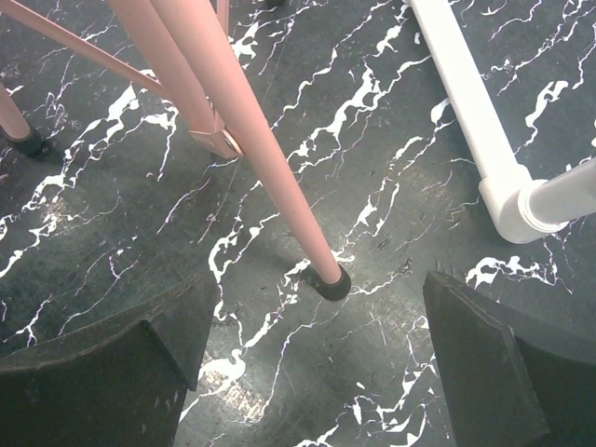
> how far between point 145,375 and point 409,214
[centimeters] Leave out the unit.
22.7
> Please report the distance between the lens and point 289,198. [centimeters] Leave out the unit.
17.0
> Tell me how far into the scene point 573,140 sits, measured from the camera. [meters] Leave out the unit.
0.292
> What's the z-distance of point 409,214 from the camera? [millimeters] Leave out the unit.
284
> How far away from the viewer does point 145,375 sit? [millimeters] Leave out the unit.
92
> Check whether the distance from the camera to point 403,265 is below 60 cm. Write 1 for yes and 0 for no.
1
